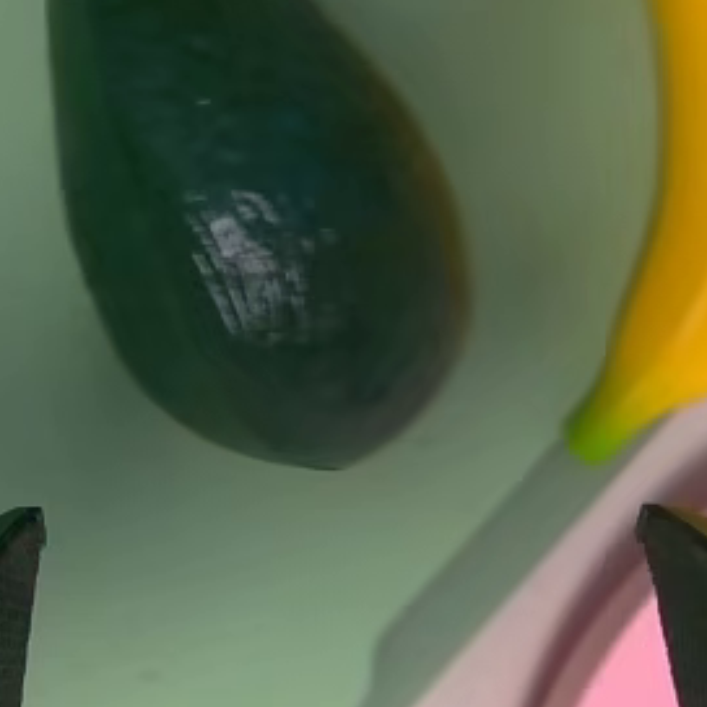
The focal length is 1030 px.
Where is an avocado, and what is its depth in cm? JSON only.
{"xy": [258, 206], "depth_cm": 15.1}
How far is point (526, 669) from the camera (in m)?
0.251
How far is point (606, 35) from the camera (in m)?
0.215
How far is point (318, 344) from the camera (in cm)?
15.8
